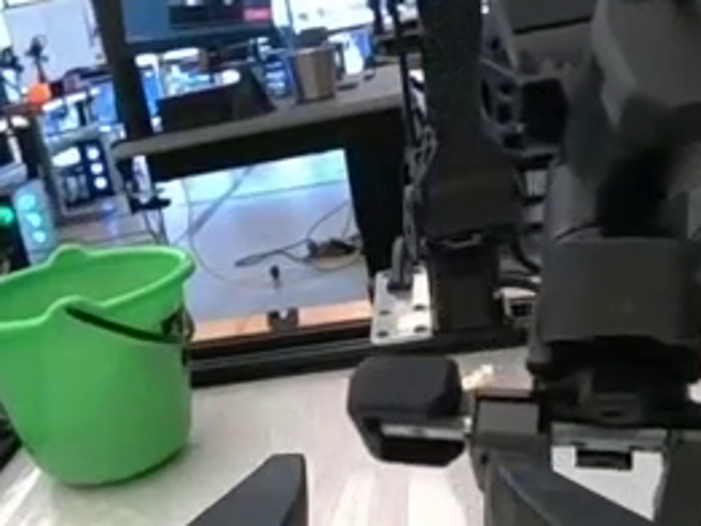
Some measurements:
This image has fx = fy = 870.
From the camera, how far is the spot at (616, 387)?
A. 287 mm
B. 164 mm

A

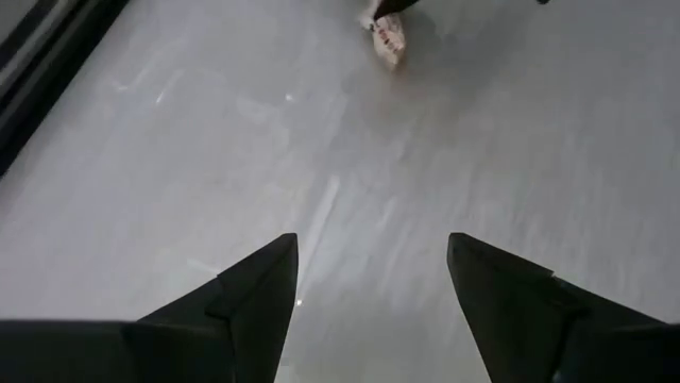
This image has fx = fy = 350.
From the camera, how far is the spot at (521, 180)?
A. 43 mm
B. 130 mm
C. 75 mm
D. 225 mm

D

